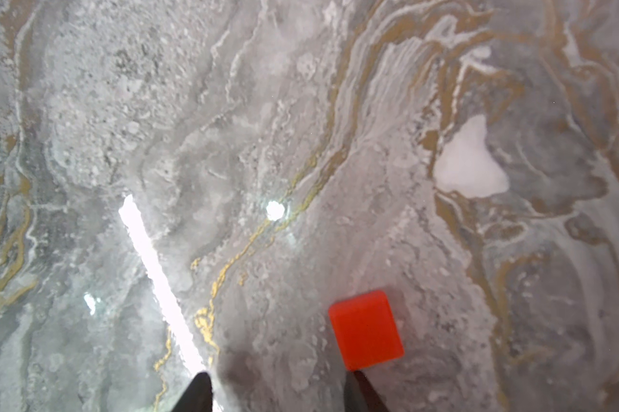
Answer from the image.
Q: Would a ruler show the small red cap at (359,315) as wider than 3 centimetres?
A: No.
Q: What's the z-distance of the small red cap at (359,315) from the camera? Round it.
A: 0.09 metres or so.
